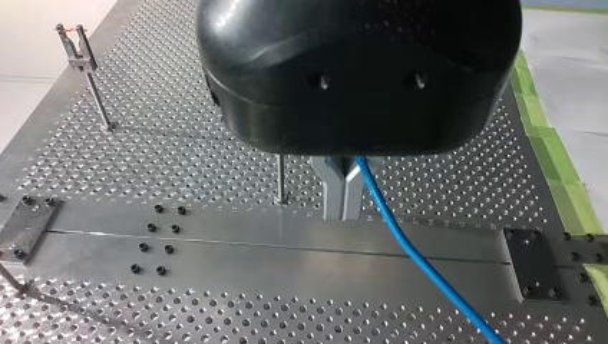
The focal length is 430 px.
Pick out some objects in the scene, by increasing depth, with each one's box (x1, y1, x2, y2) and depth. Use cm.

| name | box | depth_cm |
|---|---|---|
| metal post with clamp | [56, 24, 116, 132] | 58.4 |
| thin metal rod | [275, 155, 287, 204] | 58.7 |
| thin metal rod | [85, 73, 113, 130] | 65.6 |

